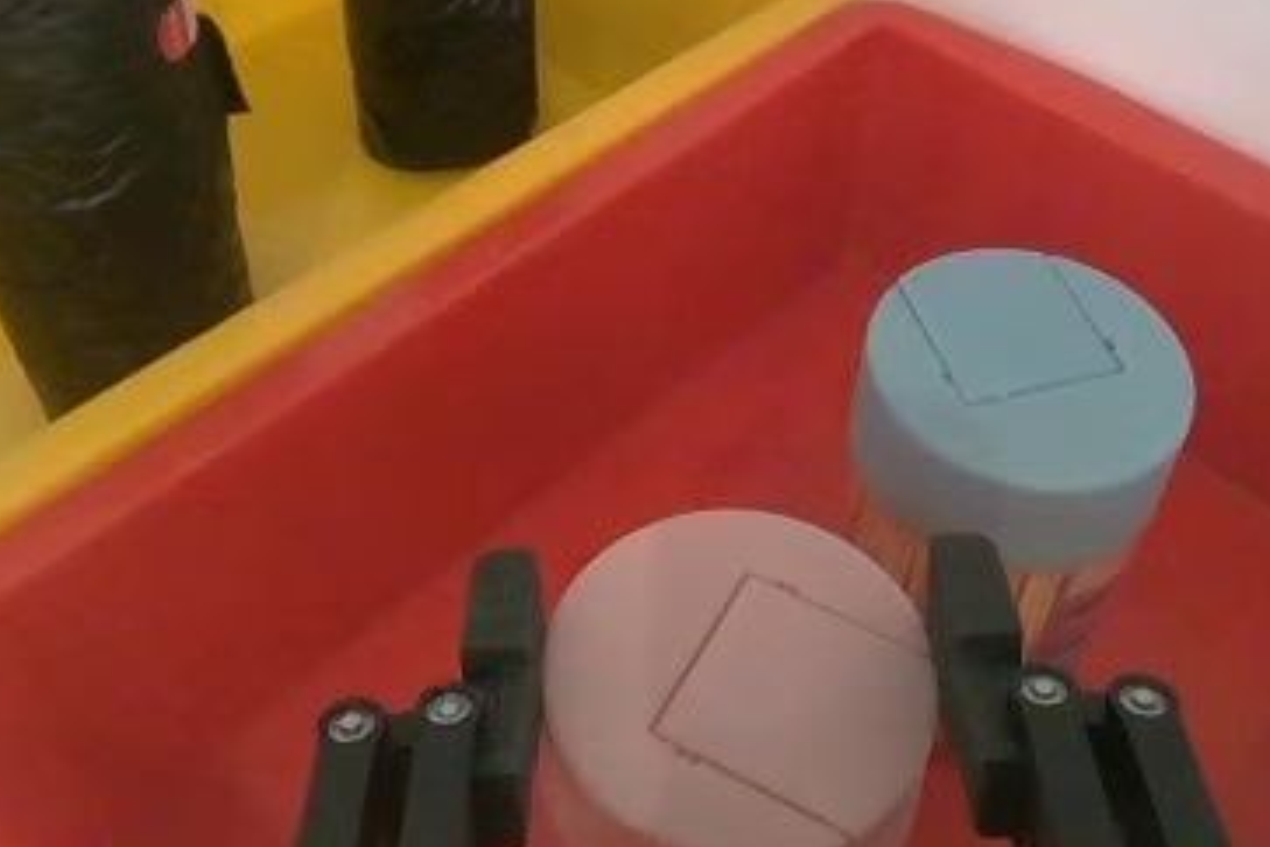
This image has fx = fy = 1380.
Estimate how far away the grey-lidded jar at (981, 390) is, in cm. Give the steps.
Actual size ≈ 4.6 cm
Endpoints: (866, 342), (1172, 470)
Size in pixels = sqrt((1172 - 866)^2 + (470 - 342)^2) = 332 px
Depth = focal length * actual size / size in pixels = 1380 * 4.6 / 332 = 19.1 cm
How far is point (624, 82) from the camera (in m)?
0.356
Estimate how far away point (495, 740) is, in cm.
13.9
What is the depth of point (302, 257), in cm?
32.8
